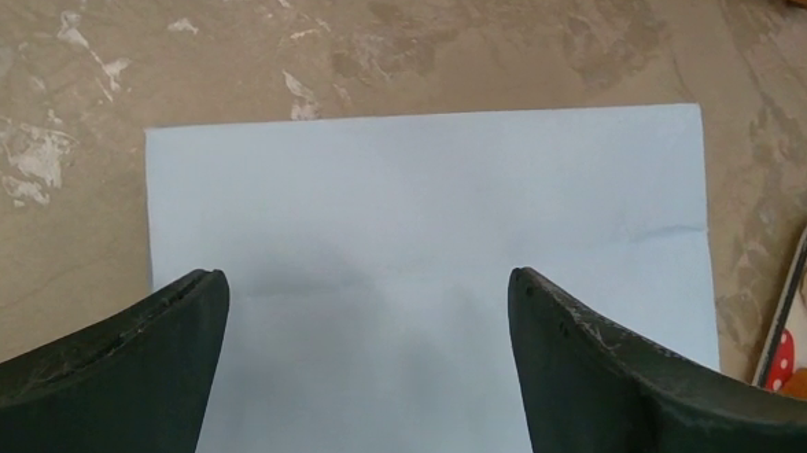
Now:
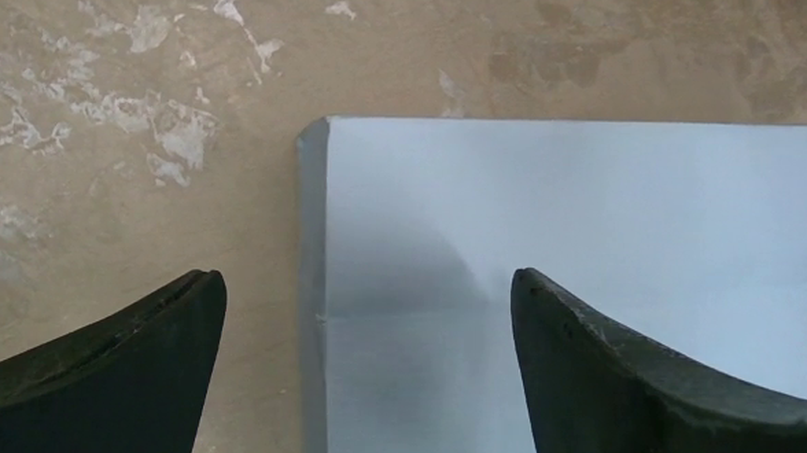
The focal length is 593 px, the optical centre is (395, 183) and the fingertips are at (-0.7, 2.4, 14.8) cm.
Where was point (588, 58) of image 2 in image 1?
[424, 49]
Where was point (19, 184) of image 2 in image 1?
out of view
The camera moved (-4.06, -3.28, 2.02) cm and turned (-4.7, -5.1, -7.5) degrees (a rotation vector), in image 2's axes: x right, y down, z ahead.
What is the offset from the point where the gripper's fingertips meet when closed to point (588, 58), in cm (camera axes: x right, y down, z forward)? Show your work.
Match in image 1: (424, 49)
Lens distortion: small
Without the rotation = (424, 49) rotated by (4.7, 5.1, 7.5) degrees = (500, 4)
Parallax in x = 500 - 588 = -88 px
Pixels from centre = 500 - 395 = 105 px
Depth = (focal length · move right - pixels from centre · move ahead) / parallax = (593 · (-4.06) - 105 · 2.02) / (-88) = (-2407.58 - 212.1) / (-88) = -2619.68 / (-88) = 29.8 cm
Right of the camera = (x - centre x) · depth / focal length = (588 - 395) · 29.8 / 593 = 9.7 cm
Down from the camera = (y - centre y) · depth / focal length = (58 - 183) · 29.8 / 593 = -6.3 cm
Offset = (right, down, depth) - fingertips = (9.7, -6.3, 29.8) - (-0.7, 2.4, 14.8) = (10.4, -8.7, 15.0) cm
Would closing now pinch that exact spot? no
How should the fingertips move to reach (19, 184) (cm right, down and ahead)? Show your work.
Match in image 1: out of view, so can't triangulate
Estimated depth ≈ 23.8 cm
Right of the camera = (x - centre x) · depth / focal length = (19 - 395) · 23.8 / 593 = -15.1 cm
Down from the camera = (y - centre y) · depth / focal length = (184 - 183) · 23.8 / 593 = 0.0 cm
Offset = (right, down, depth) - fingertips = (-15.1, 0.0, 23.8) - (-0.7, 2.4, 14.8) = (-14.4, -2.4, 9.0) cm
Would closing now pinch that exact spot? no
